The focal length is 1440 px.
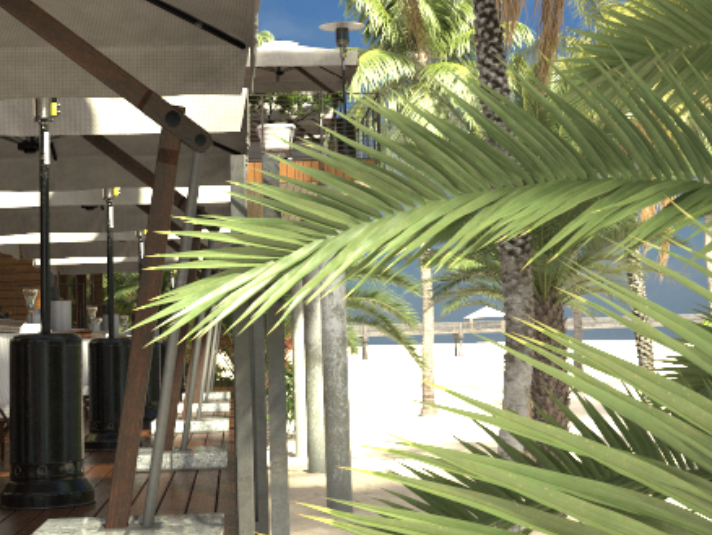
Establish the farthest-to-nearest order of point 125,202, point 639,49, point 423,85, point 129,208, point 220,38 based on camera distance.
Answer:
point 423,85
point 129,208
point 125,202
point 220,38
point 639,49

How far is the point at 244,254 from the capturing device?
2613mm

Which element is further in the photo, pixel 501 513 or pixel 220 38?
pixel 220 38

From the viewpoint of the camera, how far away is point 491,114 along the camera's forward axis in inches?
709

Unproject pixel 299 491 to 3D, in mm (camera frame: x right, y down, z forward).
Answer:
(-906, 3619, 23646)

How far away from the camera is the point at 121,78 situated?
467 cm

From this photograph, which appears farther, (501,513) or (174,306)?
(174,306)

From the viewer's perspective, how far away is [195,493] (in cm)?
646

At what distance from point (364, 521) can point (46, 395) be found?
519cm

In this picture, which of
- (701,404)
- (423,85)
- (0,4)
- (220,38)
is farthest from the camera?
(423,85)

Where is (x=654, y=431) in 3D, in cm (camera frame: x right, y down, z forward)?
(25, 13, 120)

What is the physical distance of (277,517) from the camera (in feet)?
8.68

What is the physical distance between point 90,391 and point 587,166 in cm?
739

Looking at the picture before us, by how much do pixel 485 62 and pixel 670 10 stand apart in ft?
47.4

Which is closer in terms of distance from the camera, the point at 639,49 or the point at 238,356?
the point at 238,356

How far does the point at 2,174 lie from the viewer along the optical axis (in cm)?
916

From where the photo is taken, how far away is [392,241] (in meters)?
2.38

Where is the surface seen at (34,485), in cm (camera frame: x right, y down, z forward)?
(-133, 90, 606)

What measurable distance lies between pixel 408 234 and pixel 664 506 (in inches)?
51.1

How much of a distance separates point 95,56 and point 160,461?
4.33 ft

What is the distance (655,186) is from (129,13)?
11.9ft

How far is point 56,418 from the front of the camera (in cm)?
610

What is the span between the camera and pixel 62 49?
15.3ft
